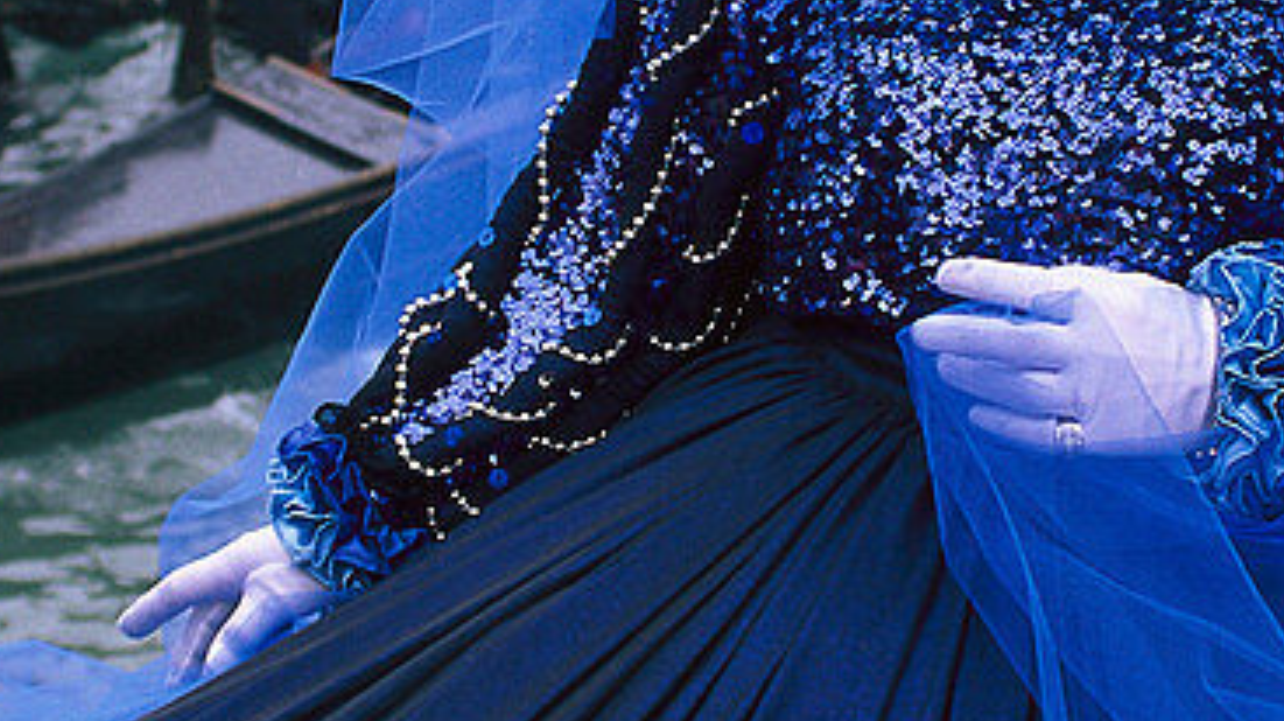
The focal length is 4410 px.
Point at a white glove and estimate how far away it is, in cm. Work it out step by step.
Pixel: (1075, 355)
Edge pixels: (911, 327), (1215, 383)
Span in pixels = sqrt((1215 - 911)^2 + (383 - 327)^2) = 309 px
True span ≈ 20.5 cm
Depth = focal length * true span / span in pixels = 4410 * 20.5 / 309 = 292.6 cm
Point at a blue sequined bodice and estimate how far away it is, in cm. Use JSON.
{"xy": [1040, 148], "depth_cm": 308.2}
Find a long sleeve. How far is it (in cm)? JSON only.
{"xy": [558, 274], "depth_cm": 330.4}
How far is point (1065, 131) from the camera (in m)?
3.08
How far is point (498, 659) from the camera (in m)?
3.02
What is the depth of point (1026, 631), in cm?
288.0
